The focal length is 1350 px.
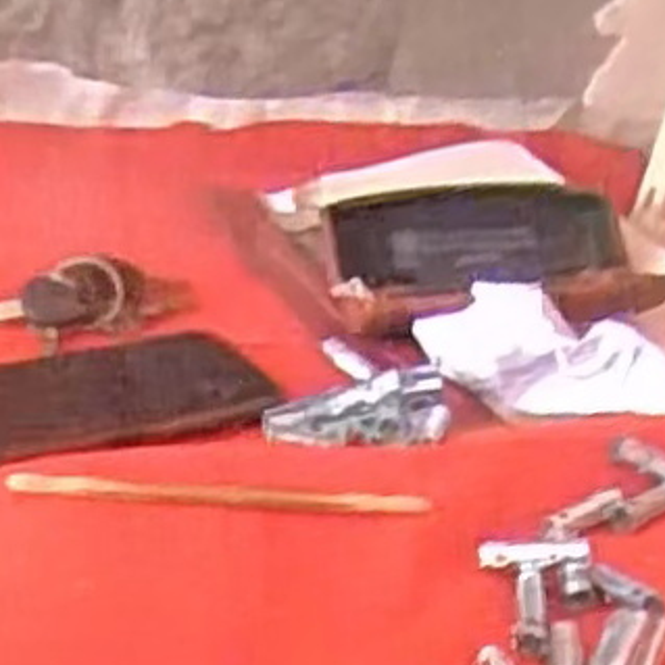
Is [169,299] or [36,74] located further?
[36,74]

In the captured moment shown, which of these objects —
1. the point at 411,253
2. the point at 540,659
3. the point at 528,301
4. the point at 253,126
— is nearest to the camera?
the point at 540,659

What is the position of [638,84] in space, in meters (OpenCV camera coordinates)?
(0.207, -0.167, 0.913)

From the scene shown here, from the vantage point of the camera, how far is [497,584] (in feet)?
1.55

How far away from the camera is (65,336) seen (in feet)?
2.03

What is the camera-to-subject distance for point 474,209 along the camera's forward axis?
2.370 ft

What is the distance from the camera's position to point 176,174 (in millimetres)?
787

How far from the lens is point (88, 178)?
30.32 inches

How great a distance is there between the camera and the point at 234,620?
47.7 cm

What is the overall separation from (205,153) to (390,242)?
0.466 feet

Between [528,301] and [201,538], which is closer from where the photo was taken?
[201,538]

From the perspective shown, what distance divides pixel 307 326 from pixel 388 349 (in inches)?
2.01

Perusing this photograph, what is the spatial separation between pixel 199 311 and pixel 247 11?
200mm

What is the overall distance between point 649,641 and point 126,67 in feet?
1.52

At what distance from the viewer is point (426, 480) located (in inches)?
19.46

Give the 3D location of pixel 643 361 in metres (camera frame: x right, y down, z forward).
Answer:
(0.133, 0.012, 0.571)

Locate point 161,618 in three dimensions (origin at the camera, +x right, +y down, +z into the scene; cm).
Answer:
(-6.0, 10.0, 47.5)

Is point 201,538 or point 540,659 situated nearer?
point 540,659

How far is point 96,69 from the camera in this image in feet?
2.48

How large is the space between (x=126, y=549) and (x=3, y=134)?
350 mm

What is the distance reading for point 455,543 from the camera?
18.94 inches

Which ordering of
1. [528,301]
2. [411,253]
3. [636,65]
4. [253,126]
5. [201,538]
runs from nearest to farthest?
1. [201,538]
2. [528,301]
3. [411,253]
4. [253,126]
5. [636,65]

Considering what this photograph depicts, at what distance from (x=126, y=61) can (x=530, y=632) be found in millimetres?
440
